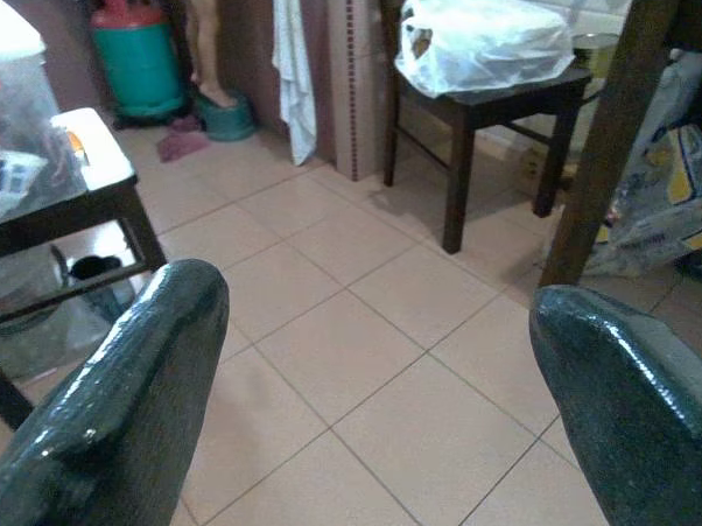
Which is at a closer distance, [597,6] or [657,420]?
[657,420]

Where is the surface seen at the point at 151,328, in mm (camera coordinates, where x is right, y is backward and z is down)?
(-30, -71, 10)

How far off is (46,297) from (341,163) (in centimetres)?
97.3

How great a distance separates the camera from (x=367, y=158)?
155.1 cm

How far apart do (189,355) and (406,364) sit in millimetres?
965

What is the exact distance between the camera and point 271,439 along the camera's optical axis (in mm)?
894

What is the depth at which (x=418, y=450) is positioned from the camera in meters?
0.870

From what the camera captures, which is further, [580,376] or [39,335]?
[39,335]

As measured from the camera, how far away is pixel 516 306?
113.0 centimetres

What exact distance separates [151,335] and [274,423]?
906mm

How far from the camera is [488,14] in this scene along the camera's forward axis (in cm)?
108.1

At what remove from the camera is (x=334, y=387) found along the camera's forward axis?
97.3cm

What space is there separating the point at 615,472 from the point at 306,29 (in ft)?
4.986

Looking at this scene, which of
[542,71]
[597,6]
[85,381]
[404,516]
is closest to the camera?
[85,381]

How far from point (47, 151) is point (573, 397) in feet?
2.783

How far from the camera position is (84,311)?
1022mm

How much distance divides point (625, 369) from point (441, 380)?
3.105 ft

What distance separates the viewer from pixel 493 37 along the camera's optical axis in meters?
1.037

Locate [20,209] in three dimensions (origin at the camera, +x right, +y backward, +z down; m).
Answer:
(-0.518, -0.743, -0.084)

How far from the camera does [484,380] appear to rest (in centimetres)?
97.5

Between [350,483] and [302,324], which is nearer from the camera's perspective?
[350,483]

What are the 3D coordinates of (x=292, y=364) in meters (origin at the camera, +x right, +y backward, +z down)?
(-0.126, -1.017, 0.217)

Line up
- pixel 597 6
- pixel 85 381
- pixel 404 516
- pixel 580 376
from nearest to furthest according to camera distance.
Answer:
pixel 85 381
pixel 580 376
pixel 404 516
pixel 597 6
